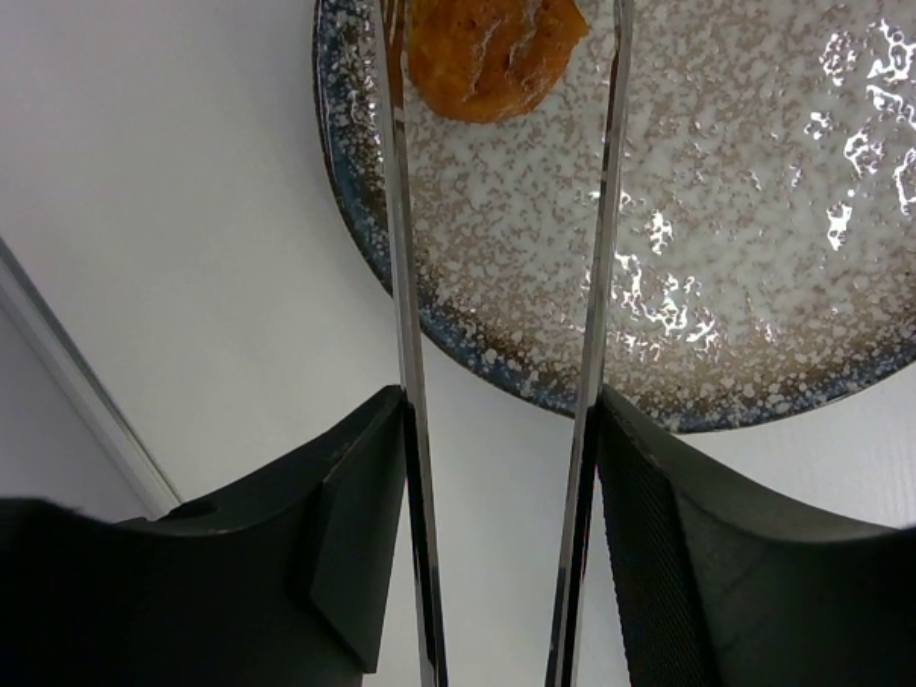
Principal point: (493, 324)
[request] Find x, y, z, in m, such that the orange chunk is at the fingertip point plus (x, y, z) along the camera axes x right, y down, z forward.
[reply] (-0.001, -0.114, 0.040)
